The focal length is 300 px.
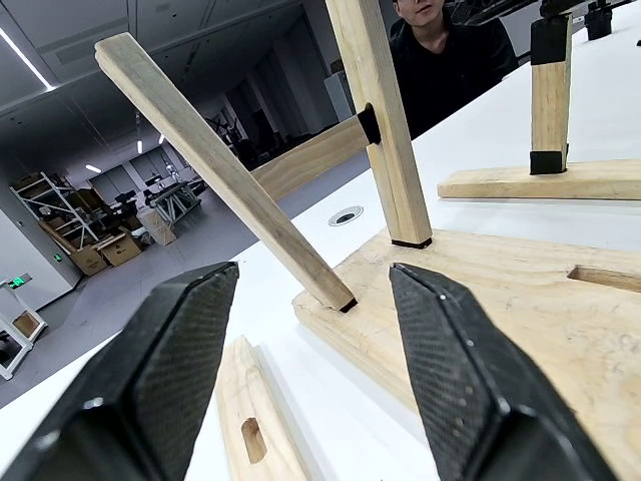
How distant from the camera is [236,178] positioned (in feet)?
0.601

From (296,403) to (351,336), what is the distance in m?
0.062

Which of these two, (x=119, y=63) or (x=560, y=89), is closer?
(x=119, y=63)

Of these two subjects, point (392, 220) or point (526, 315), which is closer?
point (526, 315)

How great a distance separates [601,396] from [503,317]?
0.179 feet

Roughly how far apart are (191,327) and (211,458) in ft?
0.616

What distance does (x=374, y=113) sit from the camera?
0.767 ft

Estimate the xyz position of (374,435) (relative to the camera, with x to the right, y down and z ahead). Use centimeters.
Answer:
(3.1, 10.1, 17.2)

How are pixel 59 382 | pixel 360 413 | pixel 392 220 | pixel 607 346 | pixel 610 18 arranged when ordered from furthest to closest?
pixel 610 18, pixel 59 382, pixel 392 220, pixel 360 413, pixel 607 346

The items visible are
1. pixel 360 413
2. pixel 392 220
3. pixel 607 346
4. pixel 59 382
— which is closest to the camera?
pixel 607 346

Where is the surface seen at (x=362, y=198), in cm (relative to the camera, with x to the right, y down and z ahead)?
(7.0, -9.5, 50.1)

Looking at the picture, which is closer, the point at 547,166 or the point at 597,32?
the point at 547,166

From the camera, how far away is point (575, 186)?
261 mm

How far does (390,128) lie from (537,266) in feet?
0.451

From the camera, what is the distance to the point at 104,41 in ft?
0.508

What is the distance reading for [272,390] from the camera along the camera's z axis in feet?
0.755

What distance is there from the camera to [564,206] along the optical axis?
0.266 m

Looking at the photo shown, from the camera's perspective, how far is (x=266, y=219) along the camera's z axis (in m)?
0.194

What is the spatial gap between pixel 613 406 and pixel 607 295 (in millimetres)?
63

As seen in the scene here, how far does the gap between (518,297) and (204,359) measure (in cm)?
17.2

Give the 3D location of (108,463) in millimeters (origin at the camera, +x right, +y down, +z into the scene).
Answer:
(-34, 33, 48)

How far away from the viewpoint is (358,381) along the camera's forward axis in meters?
0.205

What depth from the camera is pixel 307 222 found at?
1.691 feet
